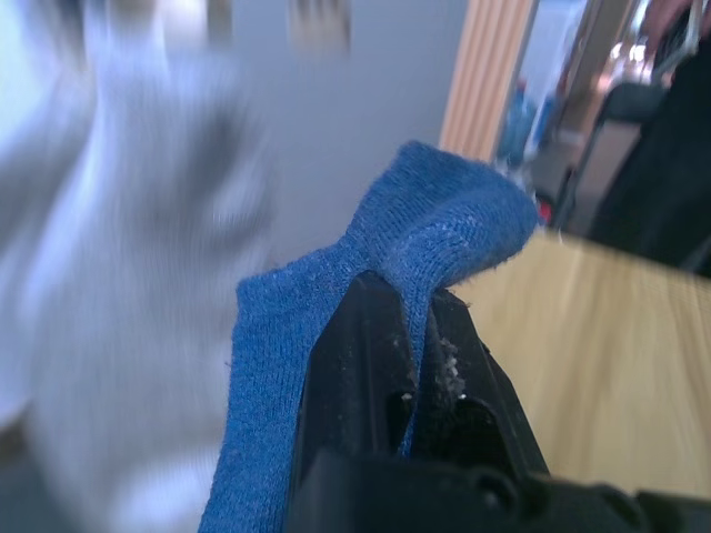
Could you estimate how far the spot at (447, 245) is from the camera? roughly 8.5 centimetres
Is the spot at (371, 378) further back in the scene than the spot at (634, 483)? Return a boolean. false
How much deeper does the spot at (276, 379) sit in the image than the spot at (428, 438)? roughly 3.4 centimetres
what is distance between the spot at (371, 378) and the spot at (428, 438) roughly 1.5 centimetres
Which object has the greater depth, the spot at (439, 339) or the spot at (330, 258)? the spot at (330, 258)
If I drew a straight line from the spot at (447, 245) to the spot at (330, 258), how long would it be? roughly 3.8 centimetres
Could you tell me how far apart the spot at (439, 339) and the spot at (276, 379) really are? roughly 4.7 centimetres
